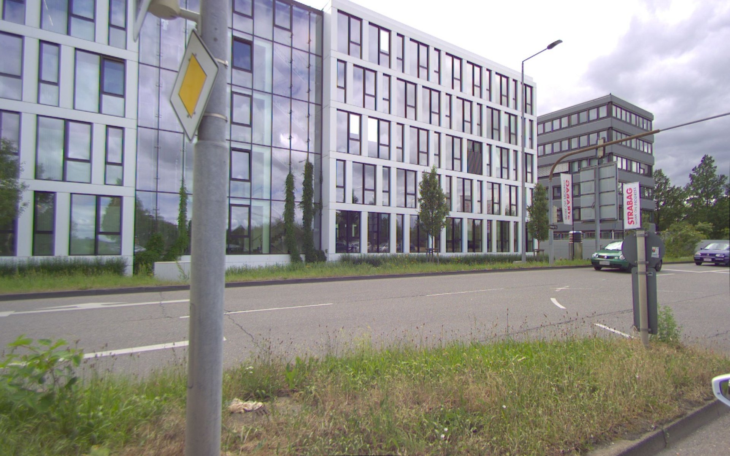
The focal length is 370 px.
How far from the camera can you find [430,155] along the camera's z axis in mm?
31783

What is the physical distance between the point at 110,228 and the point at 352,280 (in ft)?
49.4

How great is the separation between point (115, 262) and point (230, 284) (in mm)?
11906

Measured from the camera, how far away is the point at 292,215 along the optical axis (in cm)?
2598

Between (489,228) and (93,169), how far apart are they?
30.9 metres

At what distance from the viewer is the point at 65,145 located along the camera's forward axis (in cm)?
1849

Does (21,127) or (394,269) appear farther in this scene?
(21,127)

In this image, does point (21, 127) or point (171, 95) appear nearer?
point (171, 95)

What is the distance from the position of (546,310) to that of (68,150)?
876 inches

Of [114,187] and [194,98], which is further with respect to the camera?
[114,187]

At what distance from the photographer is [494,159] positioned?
36437 millimetres

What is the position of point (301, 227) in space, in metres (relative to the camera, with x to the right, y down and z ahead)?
(-4.73, -0.25, 26.83)

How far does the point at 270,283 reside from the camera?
10.9 m

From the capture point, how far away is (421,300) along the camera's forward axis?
8.78 m

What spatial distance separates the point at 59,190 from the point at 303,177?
44.3 feet

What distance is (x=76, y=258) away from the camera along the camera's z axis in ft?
58.5

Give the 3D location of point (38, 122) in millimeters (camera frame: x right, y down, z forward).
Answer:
(-16868, -5319, 19159)

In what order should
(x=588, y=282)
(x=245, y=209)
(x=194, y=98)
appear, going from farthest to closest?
(x=245, y=209) → (x=588, y=282) → (x=194, y=98)

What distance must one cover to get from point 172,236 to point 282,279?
1514 cm

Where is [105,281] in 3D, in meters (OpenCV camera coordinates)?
(-6.53, 1.22, 9.31)

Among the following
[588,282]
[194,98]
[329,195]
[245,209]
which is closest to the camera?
[194,98]

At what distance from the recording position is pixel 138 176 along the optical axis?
924 inches

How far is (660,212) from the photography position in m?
78.4
